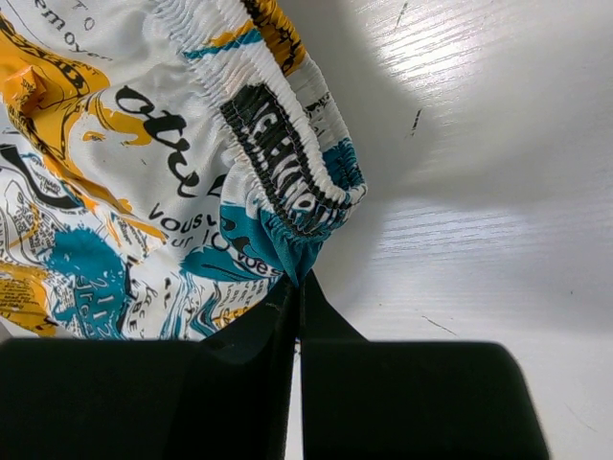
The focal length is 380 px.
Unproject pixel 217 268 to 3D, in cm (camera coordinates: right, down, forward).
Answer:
(-4.5, 1.9, 17.2)

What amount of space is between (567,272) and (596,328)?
0.085 ft

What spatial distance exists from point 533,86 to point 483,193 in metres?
0.04

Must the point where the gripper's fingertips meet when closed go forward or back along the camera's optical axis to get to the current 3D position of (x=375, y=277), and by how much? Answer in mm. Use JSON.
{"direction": "forward", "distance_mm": 30}

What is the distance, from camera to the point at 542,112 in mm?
115

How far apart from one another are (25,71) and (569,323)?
239 millimetres

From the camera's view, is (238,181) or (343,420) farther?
(238,181)

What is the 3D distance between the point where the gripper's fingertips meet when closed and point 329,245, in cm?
3.8

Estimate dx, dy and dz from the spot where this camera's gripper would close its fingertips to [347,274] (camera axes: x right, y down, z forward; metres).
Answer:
(0.022, 0.004, 0.038)

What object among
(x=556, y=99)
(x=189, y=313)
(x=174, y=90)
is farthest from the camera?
(x=189, y=313)

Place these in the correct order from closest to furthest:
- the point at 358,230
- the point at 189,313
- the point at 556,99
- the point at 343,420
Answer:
the point at 343,420
the point at 556,99
the point at 358,230
the point at 189,313

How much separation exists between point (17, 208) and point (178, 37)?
0.569 ft

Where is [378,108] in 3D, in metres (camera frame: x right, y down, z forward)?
(0.024, -0.044, 0.139)

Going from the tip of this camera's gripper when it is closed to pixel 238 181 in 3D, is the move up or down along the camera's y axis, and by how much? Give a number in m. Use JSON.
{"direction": "up", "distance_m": 0.035}

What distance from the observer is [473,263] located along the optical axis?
0.495 feet

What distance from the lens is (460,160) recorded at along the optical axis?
0.439ft

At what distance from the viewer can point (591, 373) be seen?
0.489 ft

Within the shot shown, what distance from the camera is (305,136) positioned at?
113 millimetres

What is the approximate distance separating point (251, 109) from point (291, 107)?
1.2 cm

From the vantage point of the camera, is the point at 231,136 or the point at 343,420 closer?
the point at 343,420

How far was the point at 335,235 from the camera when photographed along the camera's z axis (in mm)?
178

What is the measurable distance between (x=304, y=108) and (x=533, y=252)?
0.10 meters

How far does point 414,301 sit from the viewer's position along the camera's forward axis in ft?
0.57

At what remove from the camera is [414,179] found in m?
0.15

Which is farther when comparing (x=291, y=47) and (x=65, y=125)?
(x=65, y=125)

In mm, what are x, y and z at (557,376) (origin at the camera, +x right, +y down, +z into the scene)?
(103, 63, 157)

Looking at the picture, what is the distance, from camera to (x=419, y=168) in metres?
0.14
